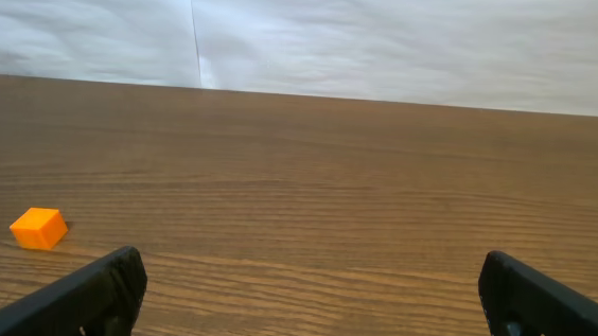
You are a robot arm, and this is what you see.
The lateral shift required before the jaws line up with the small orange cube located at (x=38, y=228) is 241 millimetres to the left.
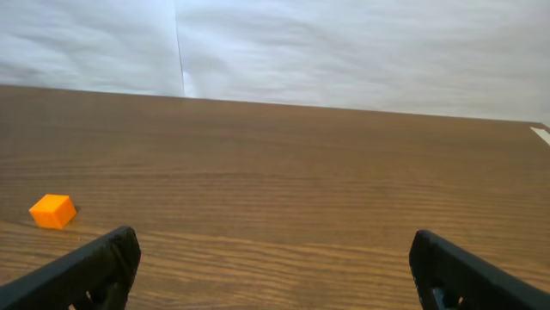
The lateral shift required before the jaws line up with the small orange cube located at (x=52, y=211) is 241 millimetres to the left.
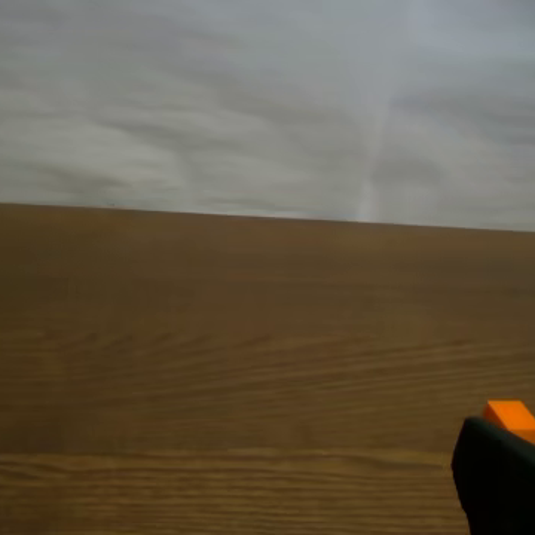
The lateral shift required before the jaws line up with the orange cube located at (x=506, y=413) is 186 millimetres to the right.
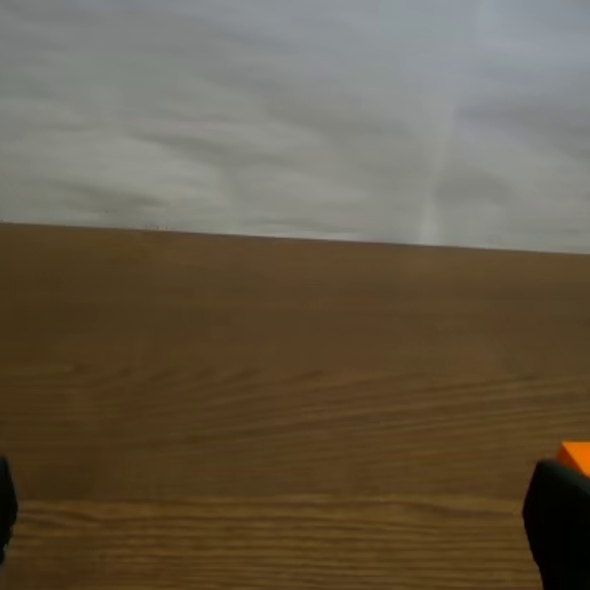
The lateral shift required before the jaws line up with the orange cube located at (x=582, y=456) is 186 millimetres to the right.
